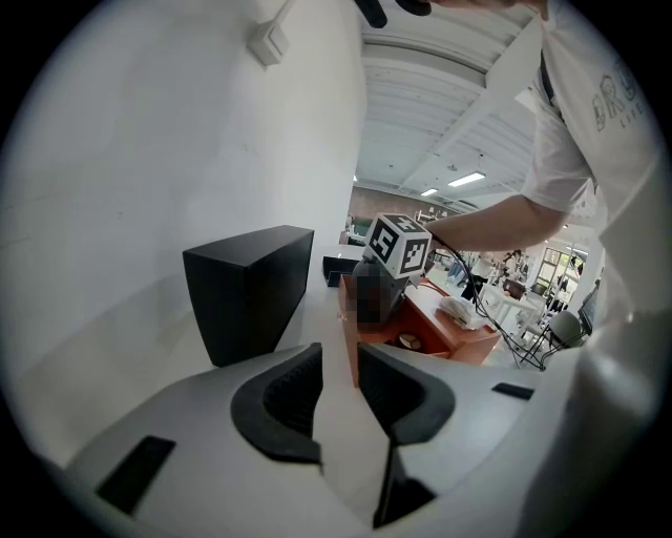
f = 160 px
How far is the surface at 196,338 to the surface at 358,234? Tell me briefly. Approximately 348.5 centimeters.
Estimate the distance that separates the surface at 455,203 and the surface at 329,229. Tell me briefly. Just about 446.8 centimeters.
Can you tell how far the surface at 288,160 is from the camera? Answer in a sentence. It's 45.5 centimeters away.
